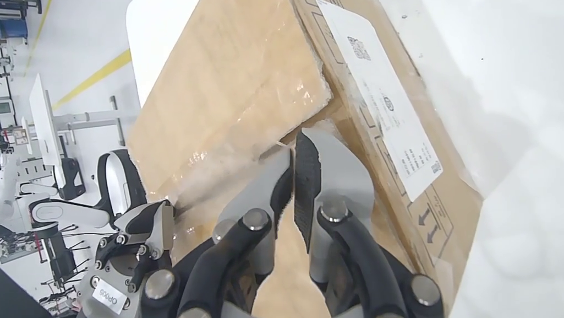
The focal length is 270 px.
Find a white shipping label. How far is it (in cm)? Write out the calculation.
Location: (379, 89)
Endpoints: (343, 8), (427, 187)
Size in the image = sqrt((427 - 343)**2 + (187 - 8)**2) = 198 px
Real size ~ 12.8 cm
Depth = focal length * real size / size in the image = 270 * 12.8 / 198 = 17.5 cm
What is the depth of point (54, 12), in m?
3.284
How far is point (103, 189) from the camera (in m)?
2.001
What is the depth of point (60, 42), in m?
3.297
